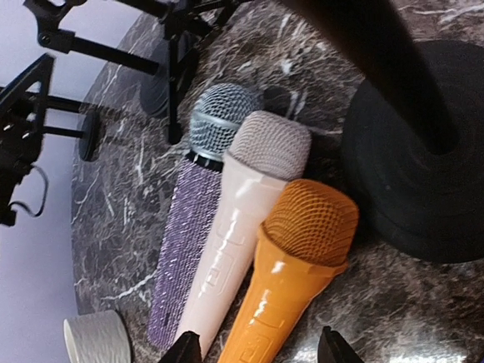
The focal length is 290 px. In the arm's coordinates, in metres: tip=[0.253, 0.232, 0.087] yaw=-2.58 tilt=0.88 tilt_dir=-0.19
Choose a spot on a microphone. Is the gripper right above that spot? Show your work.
Microphone: pixel (267, 154)
Spot straight below the gripper: (350, 302)
Gap right in the image ≈ -0.026 m
Gap up in the image ≈ 0.081 m
Image right, in the arm's axes = (cos(yaw), sin(yaw)) = (cos(-2.58), sin(-2.58)) = (-0.846, -0.533)
Image up, in the arm's axes = (-sin(yaw), cos(yaw)) = (0.533, -0.846)
Move = gap right × image right + gap up × image up = -0.026 × (-0.846, -0.533) + 0.081 × (0.533, -0.846) = (0.065, -0.055) m
Target = tip + move = (0.253, 0.232) + (0.065, -0.055) = (0.318, 0.177) m
Distance to move = √(0.065² + (-0.055)²) = 0.085 m
Lined up (within 0.02 m)? 0.085 ≥ 0.02, so no
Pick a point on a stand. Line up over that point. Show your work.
Stand: pixel (437, 135)
Spot straight below the gripper: (350, 302)
Gap right in the image ≈ 0.059 m
Gap up in the image ≈ 0.074 m
Image right, in the arm's axes = (cos(yaw), sin(yaw)) = (cos(-2.58), sin(-2.58)) = (-0.846, -0.533)
Image up, in the arm's axes = (-sin(yaw), cos(yaw)) = (0.533, -0.846)
Move = gap right × image right + gap up × image up = 0.059 × (-0.846, -0.533) + 0.074 × (0.533, -0.846) = (-0.010, -0.094) m
Target = tip + move = (0.253, 0.232) + (-0.010, -0.094) = (0.243, 0.138) m
Distance to move = √((-0.010)² + (-0.094)²) = 0.095 m
Already lined up (within 0.02 m)? 0.095 ≥ 0.02, so no
